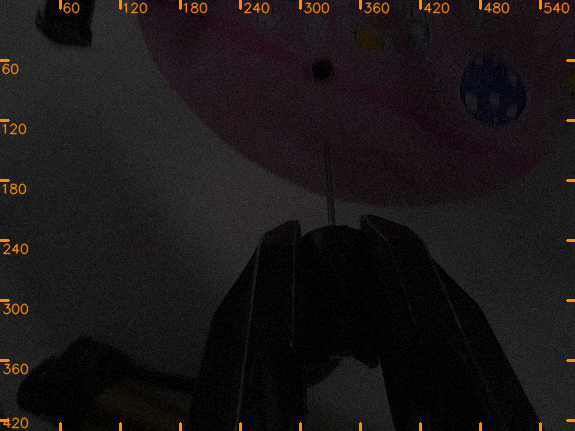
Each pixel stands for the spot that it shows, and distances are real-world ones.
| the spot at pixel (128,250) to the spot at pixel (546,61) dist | 23.6 centimetres |
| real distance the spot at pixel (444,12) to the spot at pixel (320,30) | 4.0 centimetres |
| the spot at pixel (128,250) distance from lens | 24.6 centimetres |
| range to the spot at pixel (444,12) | 10.8 centimetres |
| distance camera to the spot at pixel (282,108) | 14.5 centimetres |
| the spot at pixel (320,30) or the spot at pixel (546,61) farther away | the spot at pixel (320,30) |
